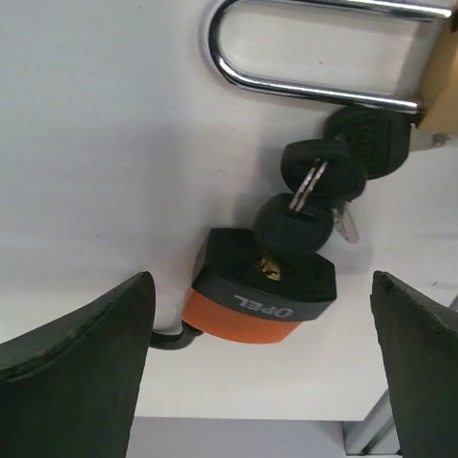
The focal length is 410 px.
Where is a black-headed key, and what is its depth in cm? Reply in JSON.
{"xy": [295, 229], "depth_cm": 12.1}
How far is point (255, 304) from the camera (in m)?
0.130
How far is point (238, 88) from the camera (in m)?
0.105
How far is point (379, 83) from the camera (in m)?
0.102
